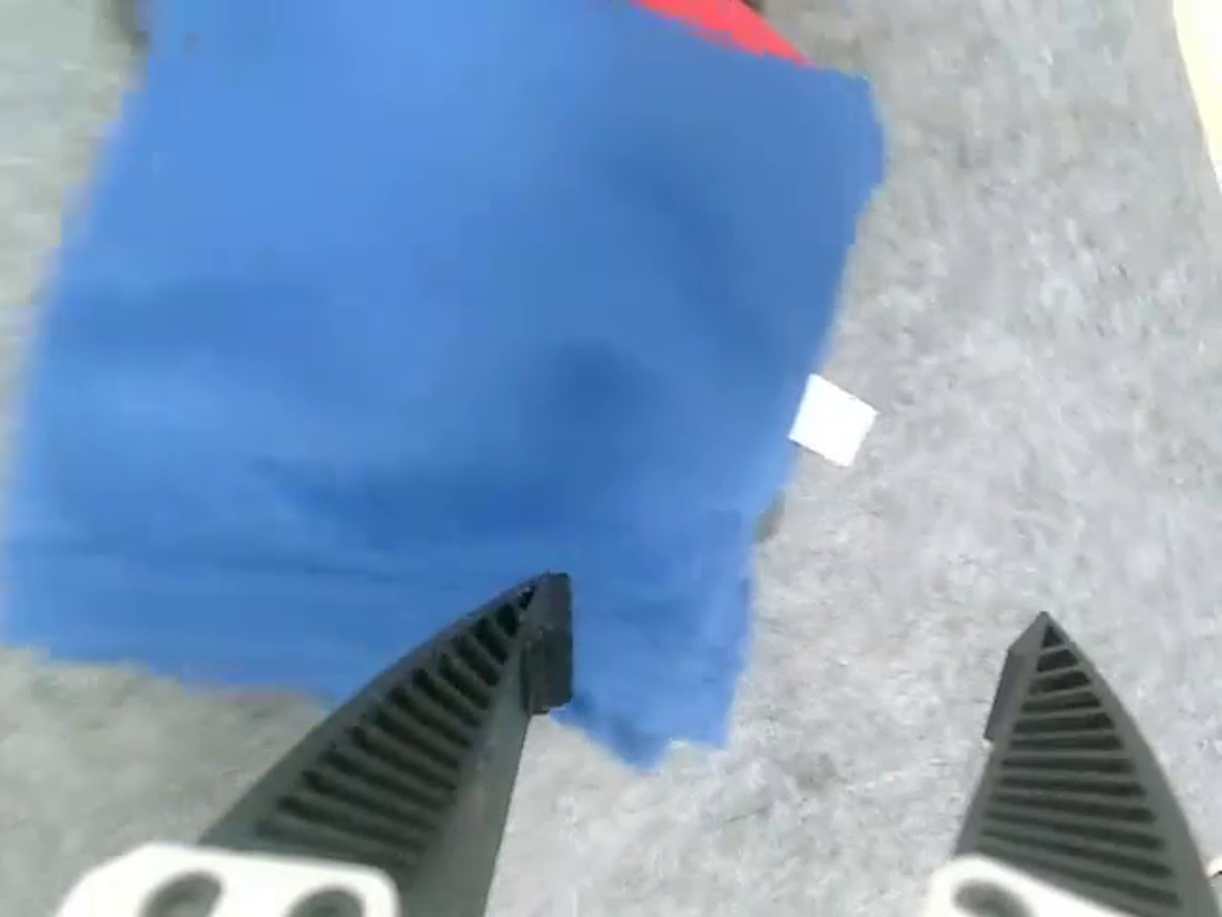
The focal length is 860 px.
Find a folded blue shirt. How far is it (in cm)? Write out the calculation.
Position in the image: (438, 325)
Edges: (58, 265), (797, 403)
Span in pixels = sqrt((797 - 58)**2 + (403 - 265)**2) = 752 px
True span ~ 15.0 cm
Depth = focal length * true span / span in pixels = 860 * 15.0 / 752 = 17.2 cm
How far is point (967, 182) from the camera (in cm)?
25.9
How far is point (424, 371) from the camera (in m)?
0.174
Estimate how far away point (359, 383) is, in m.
0.173
